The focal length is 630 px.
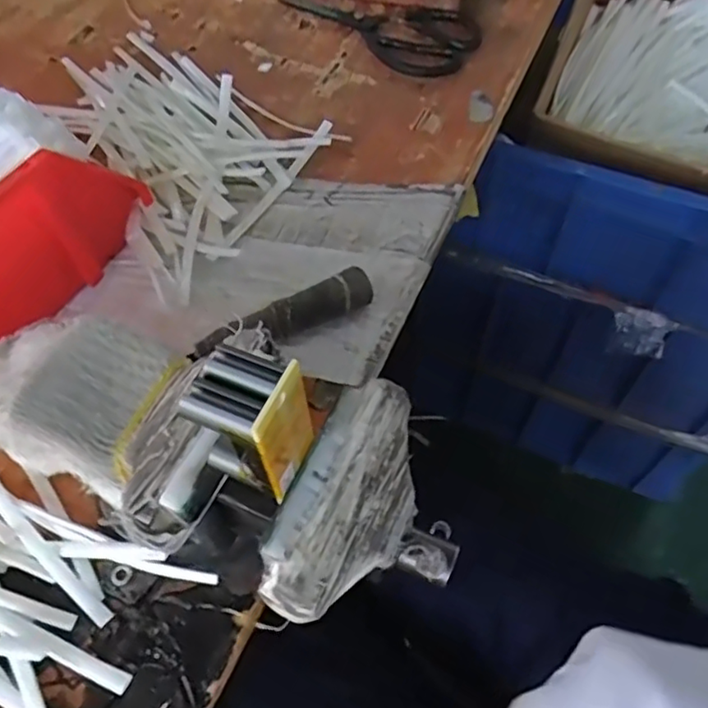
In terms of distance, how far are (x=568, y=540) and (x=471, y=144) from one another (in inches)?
35.09

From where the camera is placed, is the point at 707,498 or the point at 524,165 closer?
the point at 524,165

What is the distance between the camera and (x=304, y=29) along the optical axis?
717mm

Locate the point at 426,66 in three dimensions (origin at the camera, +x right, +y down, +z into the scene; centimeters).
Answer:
(7.7, -30.3, 66.4)

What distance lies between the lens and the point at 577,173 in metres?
0.711

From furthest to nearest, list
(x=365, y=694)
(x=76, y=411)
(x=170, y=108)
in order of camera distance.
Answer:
(x=170, y=108), (x=365, y=694), (x=76, y=411)

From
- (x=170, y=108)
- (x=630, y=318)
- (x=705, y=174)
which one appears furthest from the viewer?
(x=630, y=318)

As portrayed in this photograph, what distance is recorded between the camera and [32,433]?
0.979 ft

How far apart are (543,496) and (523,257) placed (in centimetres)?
60.3

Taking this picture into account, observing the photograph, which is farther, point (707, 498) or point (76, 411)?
point (707, 498)

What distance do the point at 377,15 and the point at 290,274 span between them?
16.49 inches

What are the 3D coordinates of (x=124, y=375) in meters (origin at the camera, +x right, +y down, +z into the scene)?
(-0.112, 0.011, 0.307)

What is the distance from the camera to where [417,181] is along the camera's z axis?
1.830 ft

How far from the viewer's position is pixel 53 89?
652mm

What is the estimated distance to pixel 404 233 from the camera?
51.7 centimetres

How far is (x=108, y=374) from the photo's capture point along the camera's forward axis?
0.309m

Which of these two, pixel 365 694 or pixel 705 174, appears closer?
pixel 365 694

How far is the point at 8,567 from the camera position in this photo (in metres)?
0.358

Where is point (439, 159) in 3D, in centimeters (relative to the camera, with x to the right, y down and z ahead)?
(7.8, -17.8, 57.7)

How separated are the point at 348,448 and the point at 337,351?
0.611 feet

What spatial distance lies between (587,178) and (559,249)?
0.119m

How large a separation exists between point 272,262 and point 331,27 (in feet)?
1.213

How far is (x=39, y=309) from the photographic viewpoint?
0.452 meters
